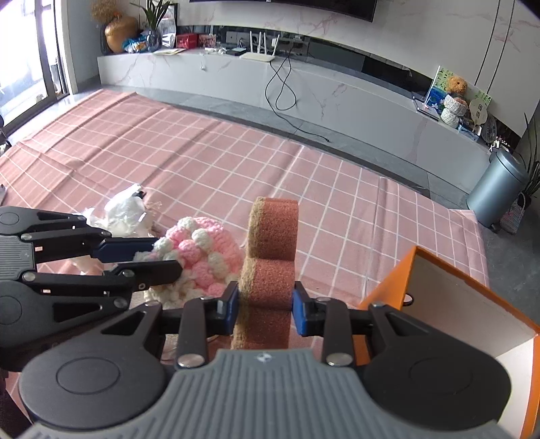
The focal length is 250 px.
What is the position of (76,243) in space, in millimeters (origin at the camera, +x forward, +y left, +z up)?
(135, 127, -11)

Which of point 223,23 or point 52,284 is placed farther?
point 223,23

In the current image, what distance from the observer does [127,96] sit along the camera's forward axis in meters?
0.577

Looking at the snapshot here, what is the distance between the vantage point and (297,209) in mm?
153

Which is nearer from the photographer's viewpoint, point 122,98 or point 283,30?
point 122,98

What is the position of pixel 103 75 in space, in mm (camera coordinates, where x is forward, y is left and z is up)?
(1714, 1540, 1443)

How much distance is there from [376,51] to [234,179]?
138.7 cm

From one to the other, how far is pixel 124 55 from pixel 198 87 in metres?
0.849

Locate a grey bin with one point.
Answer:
(499, 189)

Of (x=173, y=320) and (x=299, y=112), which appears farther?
(x=299, y=112)

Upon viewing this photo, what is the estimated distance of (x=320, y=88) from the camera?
121.2cm

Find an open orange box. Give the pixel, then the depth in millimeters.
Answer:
[449, 304], 186 millimeters

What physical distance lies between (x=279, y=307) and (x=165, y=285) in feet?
0.291

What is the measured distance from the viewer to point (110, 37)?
138.0 cm

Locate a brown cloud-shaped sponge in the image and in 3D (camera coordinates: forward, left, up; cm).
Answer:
[271,243], at (14.6, -0.3, -0.9)

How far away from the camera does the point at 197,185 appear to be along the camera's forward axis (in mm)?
362

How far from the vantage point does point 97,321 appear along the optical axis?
0.092 m

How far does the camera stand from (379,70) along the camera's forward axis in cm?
119.8

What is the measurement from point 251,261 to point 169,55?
6.114 feet

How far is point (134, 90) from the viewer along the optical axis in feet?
5.392
